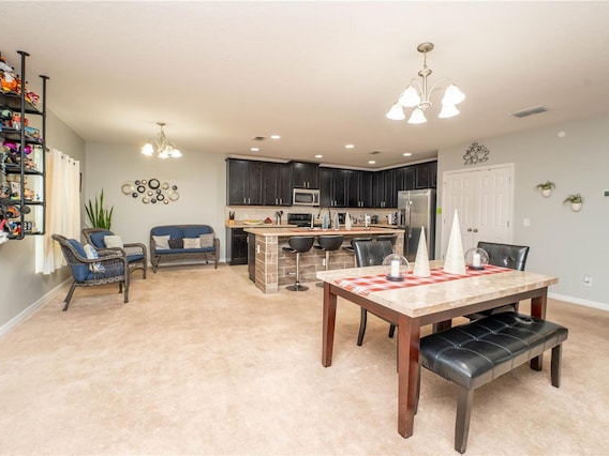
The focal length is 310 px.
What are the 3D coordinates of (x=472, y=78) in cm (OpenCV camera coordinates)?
(157, -139, 279)

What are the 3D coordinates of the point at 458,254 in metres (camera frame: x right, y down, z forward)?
(1.22, 0.21, 2.38)

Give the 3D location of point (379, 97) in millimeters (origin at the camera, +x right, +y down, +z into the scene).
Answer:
(822, -1429, 3328)

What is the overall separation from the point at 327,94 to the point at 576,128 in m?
3.46

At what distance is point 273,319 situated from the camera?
341 cm

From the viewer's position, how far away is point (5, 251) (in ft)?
9.89

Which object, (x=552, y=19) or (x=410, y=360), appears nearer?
(x=410, y=360)

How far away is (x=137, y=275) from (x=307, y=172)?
4270mm

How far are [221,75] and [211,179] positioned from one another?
422cm

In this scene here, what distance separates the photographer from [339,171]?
8.00m

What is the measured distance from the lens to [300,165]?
295 inches

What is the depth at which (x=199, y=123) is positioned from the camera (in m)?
4.48

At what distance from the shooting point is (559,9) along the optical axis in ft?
6.00

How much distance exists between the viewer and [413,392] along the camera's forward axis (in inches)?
63.6

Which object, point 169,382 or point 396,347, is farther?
point 396,347

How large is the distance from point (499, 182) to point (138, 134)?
5.99 metres

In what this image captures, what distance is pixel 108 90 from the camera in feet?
10.9

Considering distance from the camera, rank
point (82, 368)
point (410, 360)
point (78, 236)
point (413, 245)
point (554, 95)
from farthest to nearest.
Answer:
point (413, 245) > point (78, 236) > point (554, 95) > point (82, 368) > point (410, 360)

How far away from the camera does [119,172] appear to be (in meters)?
6.15

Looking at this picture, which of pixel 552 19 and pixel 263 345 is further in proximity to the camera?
pixel 263 345

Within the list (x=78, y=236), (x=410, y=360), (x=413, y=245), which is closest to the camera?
(x=410, y=360)

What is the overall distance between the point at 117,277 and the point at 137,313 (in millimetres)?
675

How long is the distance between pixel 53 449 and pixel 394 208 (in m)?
7.58
